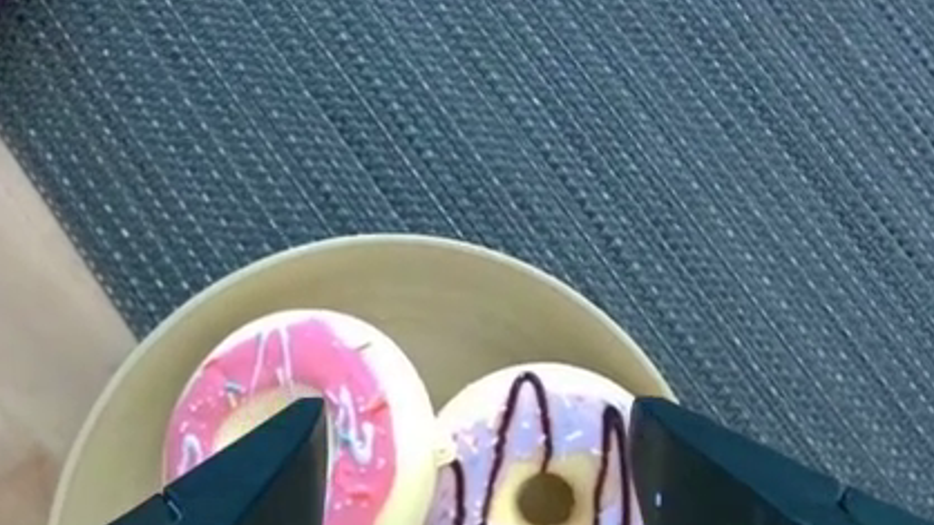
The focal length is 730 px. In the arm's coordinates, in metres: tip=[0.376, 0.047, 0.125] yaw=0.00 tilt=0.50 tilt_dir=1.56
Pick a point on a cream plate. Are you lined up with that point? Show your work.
Cream plate: pixel (128, 418)
Where the gripper would land: (460, 433)
Gap right in the image ≈ -0.099 m
Gap up in the image ≈ 0.003 m
Image right, in the arm's axes = (cos(yaw), sin(yaw)) = (cos(0.00), sin(0.00)) = (1.000, 0.000)
Image up, in the arm's axes = (-sin(yaw), cos(yaw)) = (0.000, 1.000)
Move = gap right × image right + gap up × image up = -0.099 × (1.000, 0.000) + 0.003 × (0.000, 1.000) = (-0.099, 0.003) m
Goal = tip + move = (0.376, 0.047) + (-0.099, 0.003) = (0.277, 0.050) m
Length of the move = √((-0.099)² + 0.003²) = 0.099 m
Lined up (within 0.02 m)? 0.099 ≥ 0.02, so no
